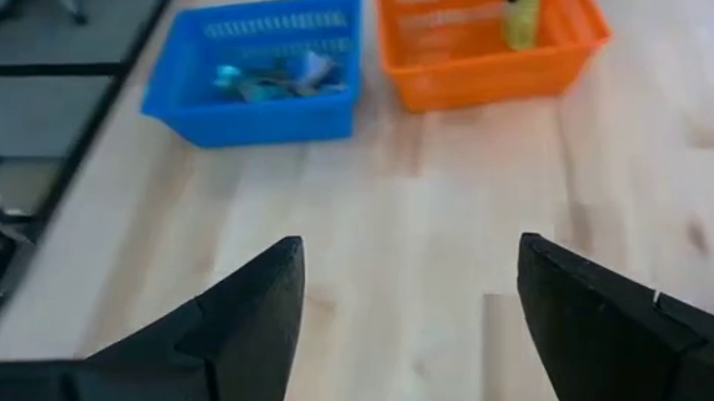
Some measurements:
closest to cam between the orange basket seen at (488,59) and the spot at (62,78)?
the orange basket seen at (488,59)
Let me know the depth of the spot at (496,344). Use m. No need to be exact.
0.27 m
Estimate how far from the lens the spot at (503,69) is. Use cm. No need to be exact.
32 cm
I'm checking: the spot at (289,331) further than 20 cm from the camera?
no
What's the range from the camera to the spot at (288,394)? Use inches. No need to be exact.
11 in
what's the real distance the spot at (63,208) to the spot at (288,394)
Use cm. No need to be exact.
24 cm
